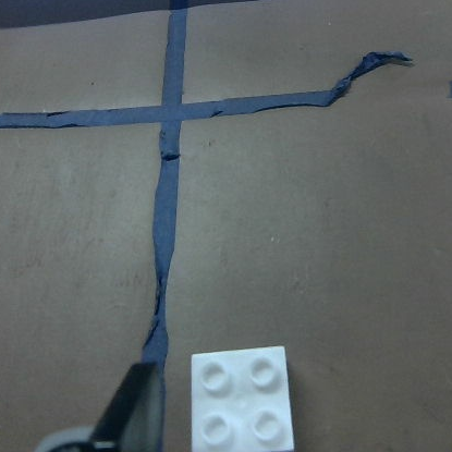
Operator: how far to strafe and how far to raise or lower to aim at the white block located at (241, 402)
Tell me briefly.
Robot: About 0.02 meters left and 0.01 meters down.
